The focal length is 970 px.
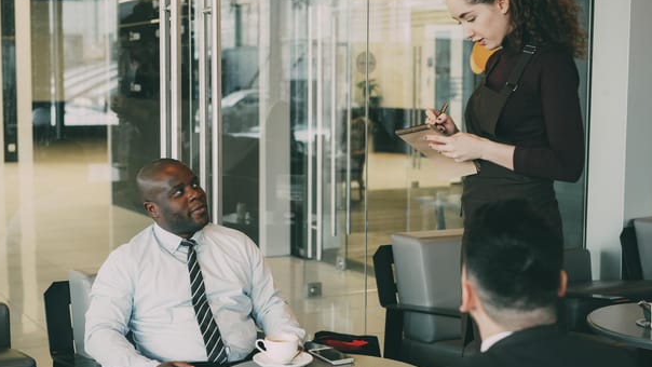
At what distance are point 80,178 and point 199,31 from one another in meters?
1.01

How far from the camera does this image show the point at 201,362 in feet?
11.7

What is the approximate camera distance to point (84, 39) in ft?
16.8

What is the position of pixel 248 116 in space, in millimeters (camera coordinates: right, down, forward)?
(-463, -405, 5831)

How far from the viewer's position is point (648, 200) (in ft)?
21.4

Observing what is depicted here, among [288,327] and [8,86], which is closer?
[288,327]

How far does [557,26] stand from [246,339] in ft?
5.38

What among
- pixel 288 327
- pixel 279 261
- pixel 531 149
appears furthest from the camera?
pixel 279 261

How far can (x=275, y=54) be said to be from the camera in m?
5.96

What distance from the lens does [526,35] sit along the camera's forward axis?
3230 millimetres

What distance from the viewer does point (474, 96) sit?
337 centimetres

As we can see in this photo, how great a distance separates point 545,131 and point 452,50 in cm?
358

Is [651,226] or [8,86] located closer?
[8,86]

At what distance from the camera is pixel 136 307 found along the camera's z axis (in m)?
3.67

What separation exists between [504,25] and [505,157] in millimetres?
438

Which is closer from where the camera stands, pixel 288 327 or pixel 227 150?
pixel 288 327

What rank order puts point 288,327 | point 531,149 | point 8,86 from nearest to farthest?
point 531,149 → point 288,327 → point 8,86

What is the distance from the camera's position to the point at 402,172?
692 centimetres

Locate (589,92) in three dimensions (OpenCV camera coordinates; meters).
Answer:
(1.78, -0.61, 6.55)

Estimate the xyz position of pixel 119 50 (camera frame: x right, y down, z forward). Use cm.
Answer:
(-110, -71, 517)

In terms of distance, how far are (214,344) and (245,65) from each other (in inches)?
100

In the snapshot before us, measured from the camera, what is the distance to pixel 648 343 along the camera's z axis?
12.4 feet

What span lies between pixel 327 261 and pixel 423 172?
1.00 meters
